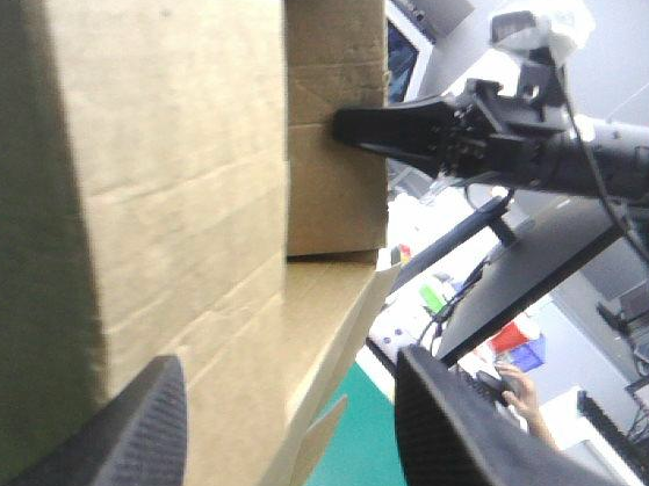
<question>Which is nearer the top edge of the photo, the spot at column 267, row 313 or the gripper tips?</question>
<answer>The spot at column 267, row 313</answer>
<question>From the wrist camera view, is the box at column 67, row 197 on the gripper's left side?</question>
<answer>Yes</answer>
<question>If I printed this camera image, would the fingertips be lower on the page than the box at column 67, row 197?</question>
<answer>Yes</answer>
